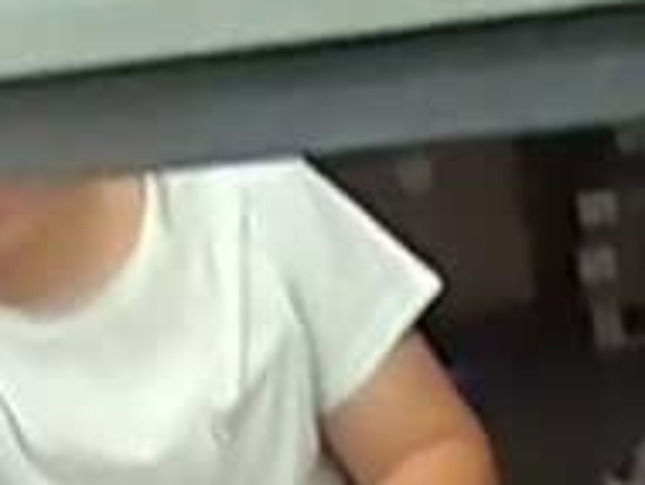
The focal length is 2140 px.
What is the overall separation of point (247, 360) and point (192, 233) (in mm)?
94

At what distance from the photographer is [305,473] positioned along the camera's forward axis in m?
1.453

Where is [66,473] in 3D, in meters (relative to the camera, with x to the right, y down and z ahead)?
(-0.166, 0.149, 1.379)

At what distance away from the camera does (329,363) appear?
1444 mm

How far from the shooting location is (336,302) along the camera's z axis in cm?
144.2

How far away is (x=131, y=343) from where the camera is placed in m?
1.378

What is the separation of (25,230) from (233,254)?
0.468 feet

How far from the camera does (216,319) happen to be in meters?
1.400

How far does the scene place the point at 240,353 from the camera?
140.9 cm

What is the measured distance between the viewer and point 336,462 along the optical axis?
4.964 feet

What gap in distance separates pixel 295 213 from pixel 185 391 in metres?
0.139

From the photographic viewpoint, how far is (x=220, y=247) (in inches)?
54.89

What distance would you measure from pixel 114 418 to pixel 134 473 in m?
0.038

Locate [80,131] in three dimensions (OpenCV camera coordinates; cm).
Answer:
(-7.0, -3.2, 61.5)

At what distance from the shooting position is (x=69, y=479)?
1.380 meters

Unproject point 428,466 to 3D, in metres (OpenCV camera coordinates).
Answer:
(0.071, 0.151, 1.443)
